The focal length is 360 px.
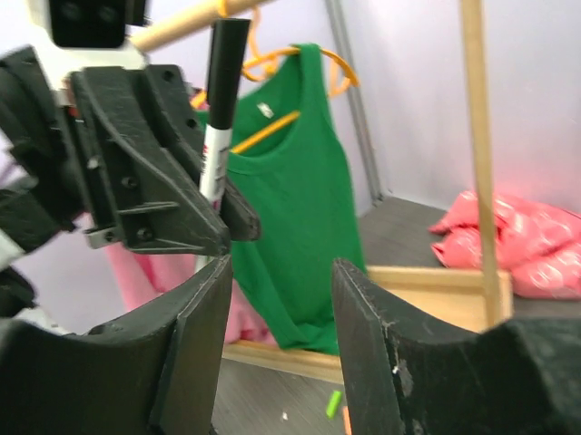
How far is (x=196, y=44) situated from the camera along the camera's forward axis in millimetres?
724

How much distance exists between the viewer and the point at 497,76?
660 millimetres

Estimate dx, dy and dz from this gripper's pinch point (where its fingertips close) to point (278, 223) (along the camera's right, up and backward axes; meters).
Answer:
(-0.009, 0.015, -0.366)

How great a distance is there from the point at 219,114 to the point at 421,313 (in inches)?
4.03

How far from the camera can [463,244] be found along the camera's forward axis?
0.651 m

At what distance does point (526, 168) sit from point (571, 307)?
11.19 inches

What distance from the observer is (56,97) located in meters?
0.191

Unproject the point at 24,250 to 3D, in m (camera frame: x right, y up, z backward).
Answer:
(-0.228, -0.025, -0.307)

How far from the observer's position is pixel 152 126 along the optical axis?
20.7cm

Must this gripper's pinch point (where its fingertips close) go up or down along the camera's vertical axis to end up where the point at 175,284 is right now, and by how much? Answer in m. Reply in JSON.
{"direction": "down", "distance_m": 0.082}

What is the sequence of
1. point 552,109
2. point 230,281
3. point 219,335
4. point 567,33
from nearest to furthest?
point 219,335 → point 230,281 → point 567,33 → point 552,109

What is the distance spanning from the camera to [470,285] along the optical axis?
62.9cm

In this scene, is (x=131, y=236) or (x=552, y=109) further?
(x=552, y=109)

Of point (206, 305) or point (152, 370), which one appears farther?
point (206, 305)

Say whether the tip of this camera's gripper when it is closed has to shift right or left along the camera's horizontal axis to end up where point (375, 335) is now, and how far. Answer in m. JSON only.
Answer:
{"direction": "right", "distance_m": 0.021}

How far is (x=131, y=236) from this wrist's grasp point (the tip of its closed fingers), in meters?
0.097

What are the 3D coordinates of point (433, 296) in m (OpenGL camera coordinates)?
(0.276, -0.141, -0.664)

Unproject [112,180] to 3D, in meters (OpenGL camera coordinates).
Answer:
(-0.094, 0.022, -0.192)

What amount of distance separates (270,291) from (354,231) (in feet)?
0.673

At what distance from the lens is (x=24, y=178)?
0.274m

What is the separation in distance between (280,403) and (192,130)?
52.2 cm

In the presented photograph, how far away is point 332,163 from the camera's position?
57.0 centimetres

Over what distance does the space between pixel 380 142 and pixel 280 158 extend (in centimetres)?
57.4

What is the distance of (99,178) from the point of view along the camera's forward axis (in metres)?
0.205

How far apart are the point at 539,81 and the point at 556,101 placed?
0.044 meters

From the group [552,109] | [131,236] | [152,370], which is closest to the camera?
[152,370]

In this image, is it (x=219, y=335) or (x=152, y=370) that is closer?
(x=152, y=370)
